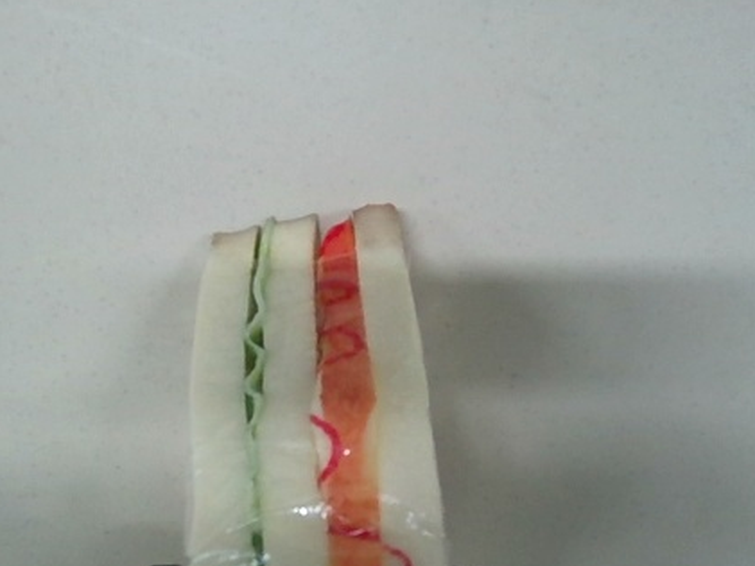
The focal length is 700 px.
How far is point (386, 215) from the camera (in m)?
0.17
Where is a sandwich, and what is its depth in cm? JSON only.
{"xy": [314, 454], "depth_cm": 12.8}
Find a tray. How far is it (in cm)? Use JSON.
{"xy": [655, 149], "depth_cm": 16.8}
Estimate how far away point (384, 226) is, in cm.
16.6
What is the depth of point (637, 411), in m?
0.19
